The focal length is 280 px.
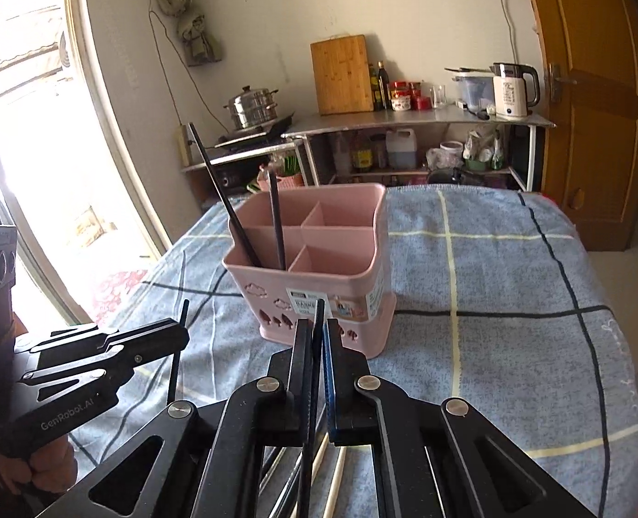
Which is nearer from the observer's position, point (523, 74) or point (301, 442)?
point (301, 442)

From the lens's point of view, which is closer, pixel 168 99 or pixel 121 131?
pixel 121 131

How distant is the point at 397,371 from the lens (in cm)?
24.3

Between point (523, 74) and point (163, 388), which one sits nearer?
point (163, 388)

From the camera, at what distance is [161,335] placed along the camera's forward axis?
5.80 inches

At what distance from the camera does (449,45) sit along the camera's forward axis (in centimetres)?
101.8

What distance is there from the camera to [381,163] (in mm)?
1446

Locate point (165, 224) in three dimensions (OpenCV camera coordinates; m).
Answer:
(-0.814, -0.185, 1.337)

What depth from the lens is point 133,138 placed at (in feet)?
3.513

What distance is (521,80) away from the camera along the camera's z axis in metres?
0.708

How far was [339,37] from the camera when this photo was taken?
3.750 ft

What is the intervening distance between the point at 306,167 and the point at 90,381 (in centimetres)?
124.8

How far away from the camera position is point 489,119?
84.1cm

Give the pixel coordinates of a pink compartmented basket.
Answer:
(316,270)

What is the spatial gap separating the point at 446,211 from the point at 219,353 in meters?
0.402

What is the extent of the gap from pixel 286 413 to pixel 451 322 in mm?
251

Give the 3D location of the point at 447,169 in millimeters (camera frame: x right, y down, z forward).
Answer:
(623, -430, 1224)

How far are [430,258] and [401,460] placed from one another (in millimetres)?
336
